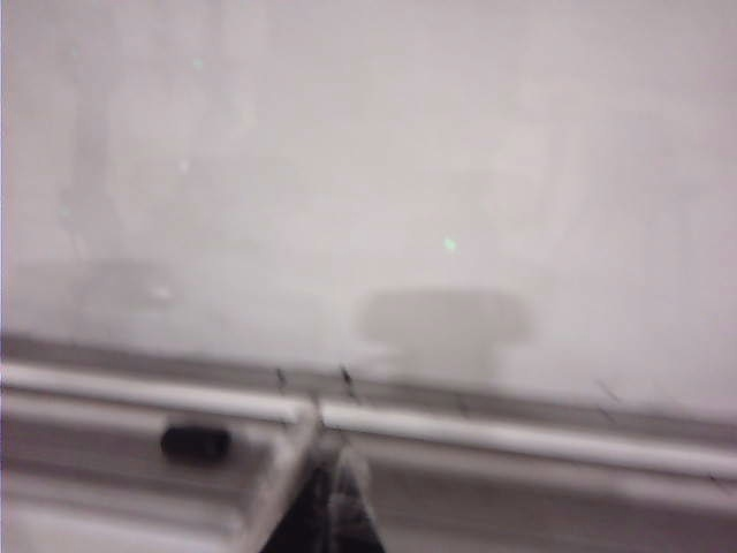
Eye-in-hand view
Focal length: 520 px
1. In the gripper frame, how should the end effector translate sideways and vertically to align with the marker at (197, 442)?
It's 9.0 cm left and 14.5 cm down.
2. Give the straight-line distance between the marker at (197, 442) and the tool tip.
About 21.6 cm from the marker at (197, 442).
